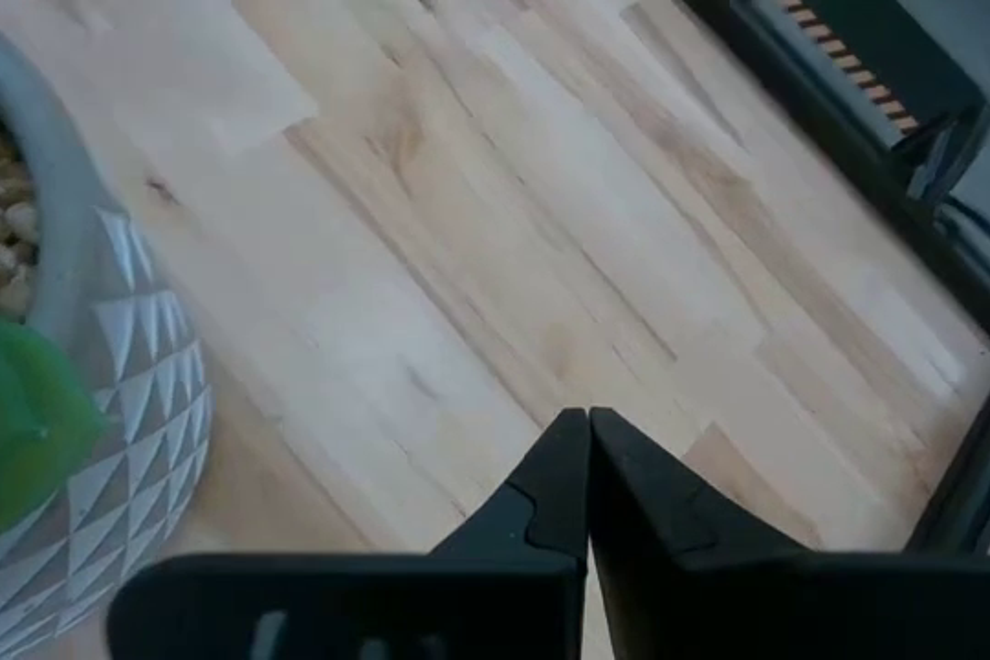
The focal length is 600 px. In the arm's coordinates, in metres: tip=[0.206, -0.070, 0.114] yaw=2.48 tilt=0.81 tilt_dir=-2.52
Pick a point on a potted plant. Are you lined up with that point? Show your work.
Potted plant: pixel (74, 393)
Going straight down, the gripper lands at: (460, 515)
Gap right in the image: about -0.077 m
Gap up in the image: about -0.003 m
Image right, in the arm's axes = (cos(yaw), sin(yaw)) = (cos(2.48), sin(2.48)) = (-0.789, 0.614)
Image up, in the arm's axes = (-sin(yaw), cos(yaw)) = (-0.614, -0.789)
Move = gap right * image right + gap up * image up = -0.077 * (-0.789, 0.614) + (-0.003) * (-0.614, -0.789) = (0.063, -0.045) m
Target = tip + move = (0.206, -0.070) + (0.063, -0.045) = (0.269, -0.115) m
Distance to move = sqrt(0.063^2 + (-0.045)^2) = 0.077 m
Lined up (within 0.02 m)? 0.077 >= 0.02, so no
